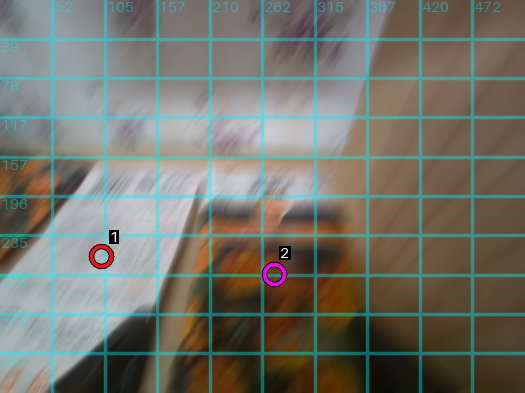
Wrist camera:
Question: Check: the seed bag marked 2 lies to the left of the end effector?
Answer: no

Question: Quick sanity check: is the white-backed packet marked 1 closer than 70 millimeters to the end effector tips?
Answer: no

